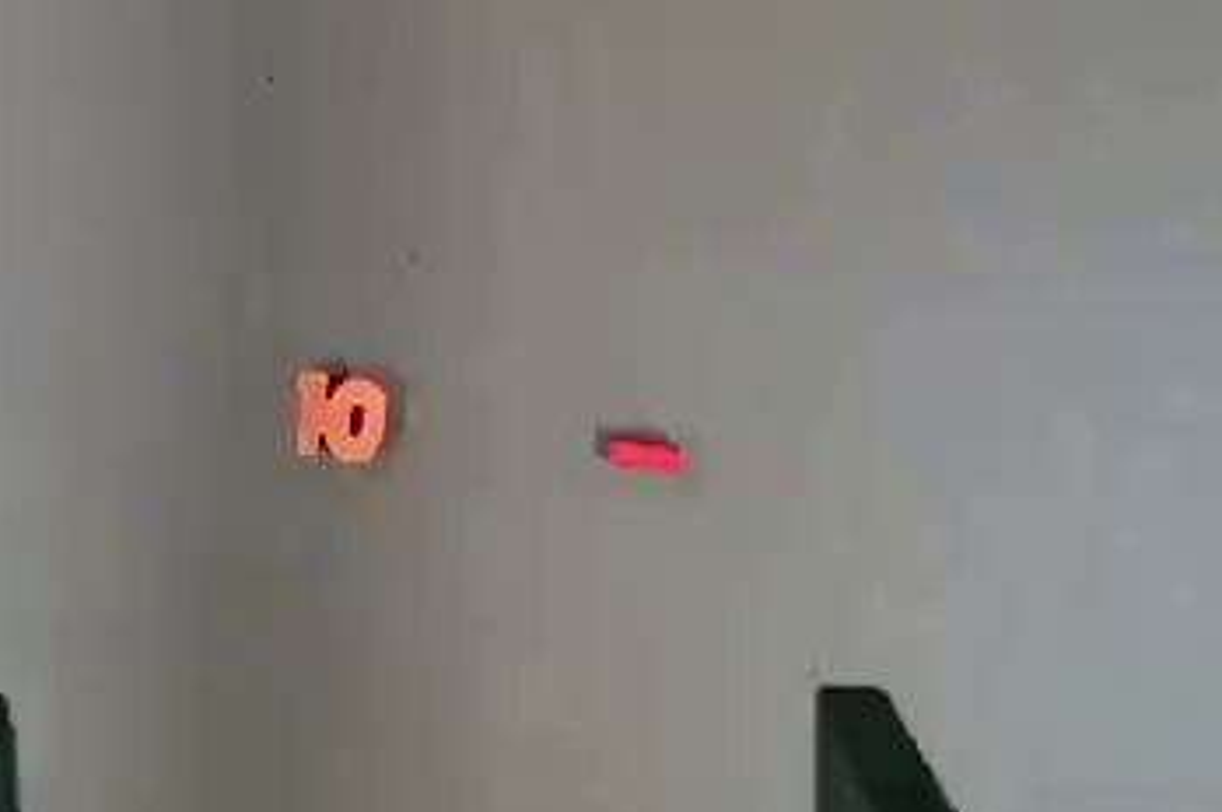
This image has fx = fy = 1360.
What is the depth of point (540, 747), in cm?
61.3
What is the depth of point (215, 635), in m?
0.609
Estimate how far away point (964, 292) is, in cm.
60.1
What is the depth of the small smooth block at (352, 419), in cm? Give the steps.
Physical size: about 3.9 cm
Opposite edges: (300, 416), (387, 421)
Apparent size = sqrt((387 - 300)^2 + (421 - 416)^2) = 87 px
Depth = focal length * physical size / apparent size = 1360 * 3.9 / 87 = 61.0 cm
